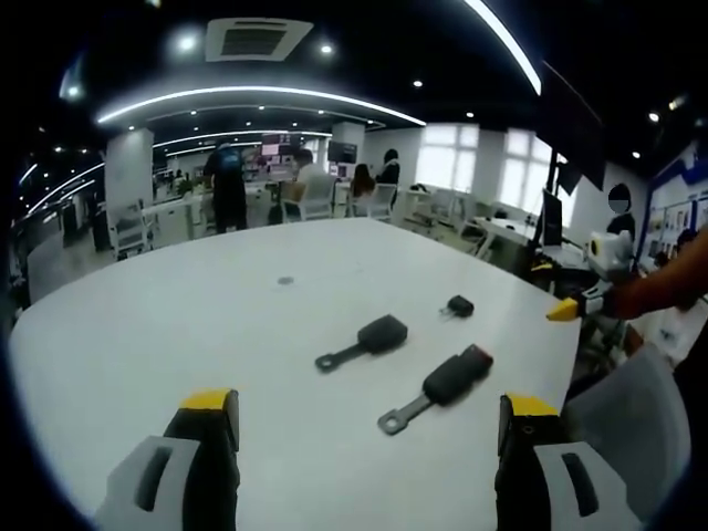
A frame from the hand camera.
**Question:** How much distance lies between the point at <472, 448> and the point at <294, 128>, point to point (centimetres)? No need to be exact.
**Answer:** 727 centimetres

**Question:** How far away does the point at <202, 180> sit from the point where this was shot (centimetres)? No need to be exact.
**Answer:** 257 centimetres

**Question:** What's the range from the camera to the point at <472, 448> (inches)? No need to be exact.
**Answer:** 8 inches

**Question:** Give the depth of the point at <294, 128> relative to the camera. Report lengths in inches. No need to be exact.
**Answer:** 211 inches

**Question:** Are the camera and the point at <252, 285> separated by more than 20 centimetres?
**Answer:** Yes

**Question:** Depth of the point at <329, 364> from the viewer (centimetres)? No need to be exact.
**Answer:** 32 centimetres

